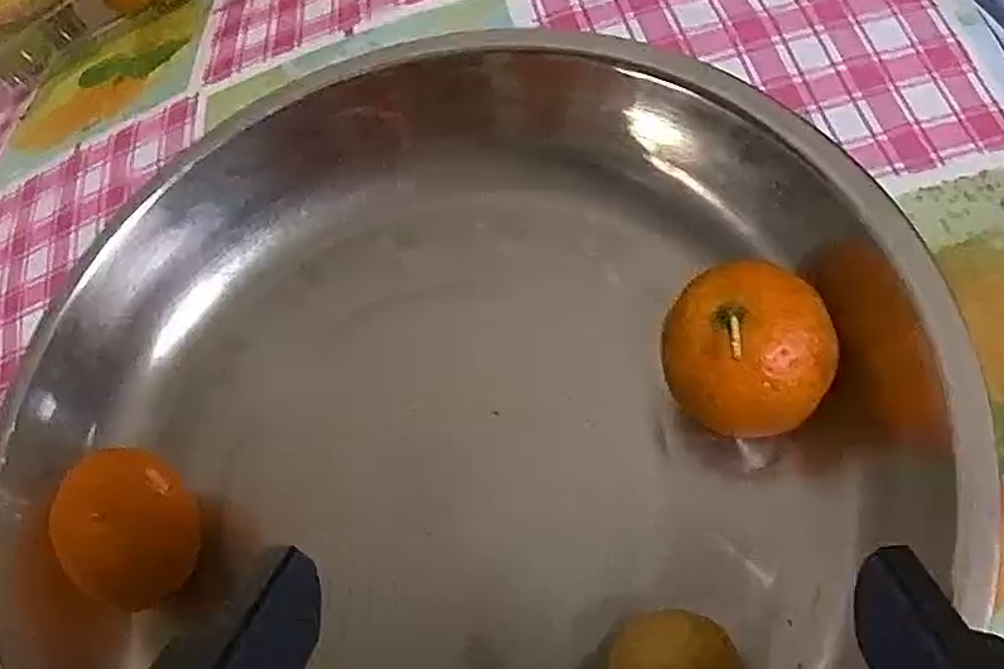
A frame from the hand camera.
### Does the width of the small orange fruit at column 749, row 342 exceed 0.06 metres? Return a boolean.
False

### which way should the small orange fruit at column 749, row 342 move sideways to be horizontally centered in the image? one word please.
Left

